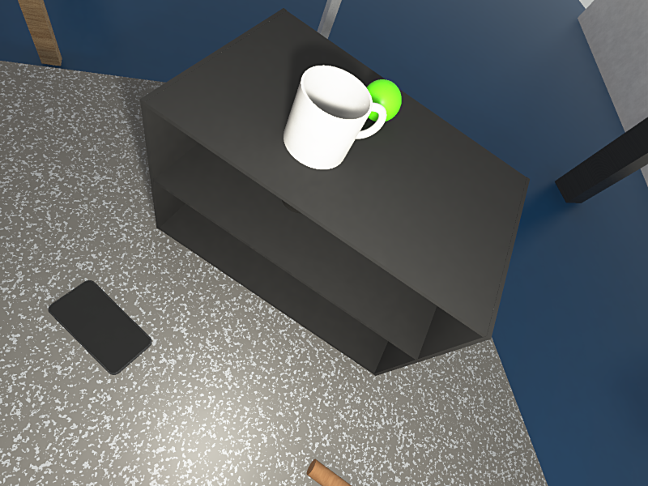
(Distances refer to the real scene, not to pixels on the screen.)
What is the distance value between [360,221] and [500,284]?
20.3cm

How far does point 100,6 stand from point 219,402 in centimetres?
199.4

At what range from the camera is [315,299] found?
70.1 centimetres

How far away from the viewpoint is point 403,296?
0.590m

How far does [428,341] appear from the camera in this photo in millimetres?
550

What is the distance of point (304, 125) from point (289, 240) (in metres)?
0.210

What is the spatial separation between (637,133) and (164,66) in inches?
94.22

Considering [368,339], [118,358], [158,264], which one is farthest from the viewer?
[368,339]

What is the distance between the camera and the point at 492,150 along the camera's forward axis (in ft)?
7.312

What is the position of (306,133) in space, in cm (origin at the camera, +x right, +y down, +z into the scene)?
(-2.0, -12.5, 41.2)

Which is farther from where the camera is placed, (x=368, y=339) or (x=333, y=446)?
(x=368, y=339)

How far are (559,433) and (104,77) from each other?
1955mm

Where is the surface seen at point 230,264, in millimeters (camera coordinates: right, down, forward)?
(-176, 40, 677)

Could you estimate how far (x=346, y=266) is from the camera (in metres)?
0.581

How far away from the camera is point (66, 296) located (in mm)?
562

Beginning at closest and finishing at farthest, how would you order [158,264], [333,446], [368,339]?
1. [333,446]
2. [158,264]
3. [368,339]

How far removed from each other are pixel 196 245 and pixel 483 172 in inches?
20.21

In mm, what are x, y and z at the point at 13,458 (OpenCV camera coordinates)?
(-403, 279, 467)

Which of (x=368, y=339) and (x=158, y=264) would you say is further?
(x=368, y=339)

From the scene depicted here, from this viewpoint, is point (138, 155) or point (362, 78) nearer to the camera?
point (362, 78)

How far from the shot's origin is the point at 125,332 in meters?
0.567

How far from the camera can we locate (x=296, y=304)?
68.3 cm

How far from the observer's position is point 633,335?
1.882 meters
